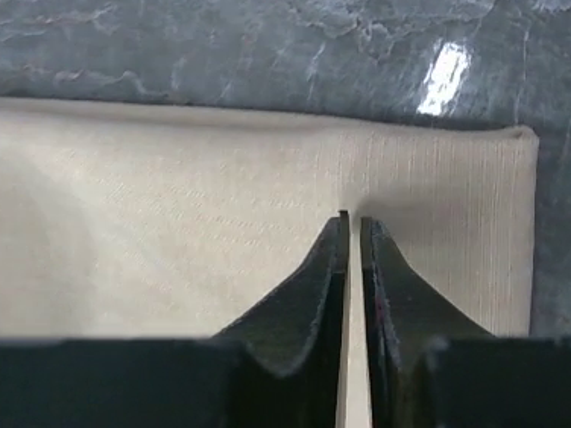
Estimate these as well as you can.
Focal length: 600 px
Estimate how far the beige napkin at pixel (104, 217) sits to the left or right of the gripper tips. Left by 0.092 m.
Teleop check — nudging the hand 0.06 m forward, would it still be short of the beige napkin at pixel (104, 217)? No.
